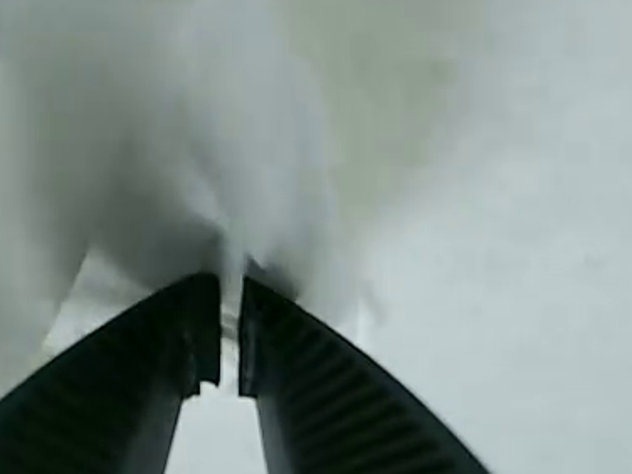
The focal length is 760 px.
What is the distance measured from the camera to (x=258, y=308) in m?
0.122

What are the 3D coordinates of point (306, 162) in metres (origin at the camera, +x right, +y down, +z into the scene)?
(-0.001, -0.011, 0.115)

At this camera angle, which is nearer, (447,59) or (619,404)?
(447,59)

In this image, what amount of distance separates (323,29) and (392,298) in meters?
0.048

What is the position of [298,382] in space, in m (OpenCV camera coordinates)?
(-0.003, 0.020, 0.107)

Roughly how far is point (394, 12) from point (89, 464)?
0.071 meters

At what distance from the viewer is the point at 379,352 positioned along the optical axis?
137 mm

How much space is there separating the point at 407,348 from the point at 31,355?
0.219ft

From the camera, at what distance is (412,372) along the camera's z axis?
140 millimetres

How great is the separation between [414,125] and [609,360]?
0.191ft

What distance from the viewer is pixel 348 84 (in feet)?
0.366

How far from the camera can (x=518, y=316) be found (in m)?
0.135

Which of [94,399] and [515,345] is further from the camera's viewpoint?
[515,345]

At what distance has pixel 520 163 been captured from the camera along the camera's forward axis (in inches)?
4.76

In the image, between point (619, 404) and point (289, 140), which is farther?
point (619, 404)

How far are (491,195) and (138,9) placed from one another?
0.201ft

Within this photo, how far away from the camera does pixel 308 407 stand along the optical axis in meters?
0.102

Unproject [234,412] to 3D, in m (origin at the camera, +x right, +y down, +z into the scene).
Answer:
(-0.015, 0.032, 0.142)

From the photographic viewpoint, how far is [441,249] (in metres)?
0.128

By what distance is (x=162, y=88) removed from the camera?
0.109m
